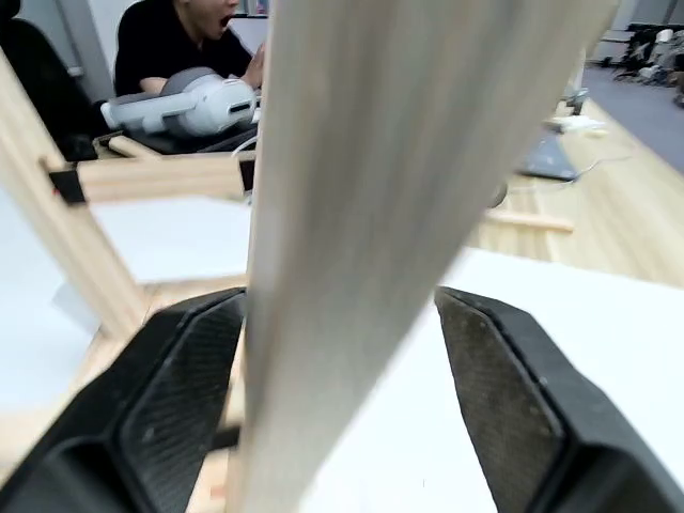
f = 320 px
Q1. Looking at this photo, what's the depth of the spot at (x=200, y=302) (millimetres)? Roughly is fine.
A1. Approximately 78 millimeters

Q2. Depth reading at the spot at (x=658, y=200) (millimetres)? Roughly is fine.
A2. Approximately 513 millimeters

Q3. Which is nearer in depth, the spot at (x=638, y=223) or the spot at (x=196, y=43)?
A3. The spot at (x=638, y=223)

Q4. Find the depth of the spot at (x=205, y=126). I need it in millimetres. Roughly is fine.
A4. Approximately 591 millimeters

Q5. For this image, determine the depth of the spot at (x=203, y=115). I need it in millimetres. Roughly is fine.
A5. Approximately 574 millimeters

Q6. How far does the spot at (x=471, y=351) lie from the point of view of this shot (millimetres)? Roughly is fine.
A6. Approximately 76 millimeters

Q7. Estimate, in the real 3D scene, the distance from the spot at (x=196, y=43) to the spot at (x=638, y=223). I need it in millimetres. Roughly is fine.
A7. Approximately 1200 millimeters

